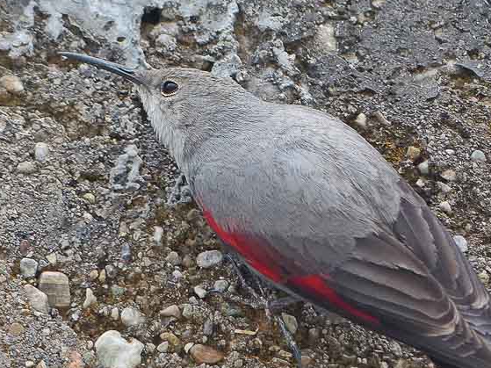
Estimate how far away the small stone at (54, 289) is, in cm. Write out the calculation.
Endpoints: (54, 271), (54, 308)
Real span ~ 15.4 cm
Span in pixels = 308 - 271 = 37 px
Focal length ~ 790 px
Depth = focal length * real span / span in pixels = 790 * 15.4 / 37 = 328.8 cm
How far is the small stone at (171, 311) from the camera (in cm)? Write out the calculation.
Endpoints: (160, 311), (181, 313)
Real span ~ 9.1 cm
Span in pixels = sqrt((181 - 160)**2 + (313 - 311)**2) = 21 px
Depth = focal length * real span / span in pixels = 790 * 9.1 / 21 = 342.3 cm
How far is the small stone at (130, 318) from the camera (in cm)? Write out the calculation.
Endpoints: (120, 318), (144, 318)
Real span ~ 10.2 cm
Span in pixels = 144 - 120 = 24 px
Depth = focal length * real span / span in pixels = 790 * 10.2 / 24 = 335.7 cm
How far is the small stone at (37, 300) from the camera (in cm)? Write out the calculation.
Endpoints: (30, 284), (42, 313)
Real span ~ 12.5 cm
Span in pixels = sqrt((42 - 30)**2 + (313 - 284)**2) = 31 px
Depth = focal length * real span / span in pixels = 790 * 12.5 / 31 = 318.5 cm
